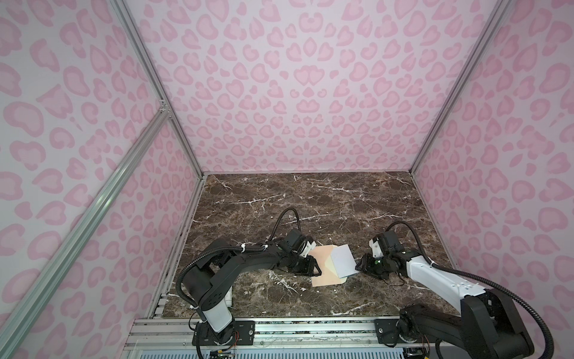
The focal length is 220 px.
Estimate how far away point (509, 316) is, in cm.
42.1
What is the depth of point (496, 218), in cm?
77.8
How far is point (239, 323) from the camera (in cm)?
76.3
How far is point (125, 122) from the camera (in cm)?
75.6
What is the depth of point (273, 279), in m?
0.87
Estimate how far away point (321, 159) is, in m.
1.21
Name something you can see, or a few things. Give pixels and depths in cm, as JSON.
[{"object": "aluminium frame diagonal bar", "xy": [136, 150], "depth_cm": 75.6}]
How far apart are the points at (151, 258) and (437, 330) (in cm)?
97.8
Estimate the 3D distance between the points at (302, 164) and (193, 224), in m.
0.62
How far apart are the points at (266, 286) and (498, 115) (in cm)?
101.3
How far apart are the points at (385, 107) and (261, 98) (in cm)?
54.7
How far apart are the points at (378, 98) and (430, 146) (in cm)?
38.6
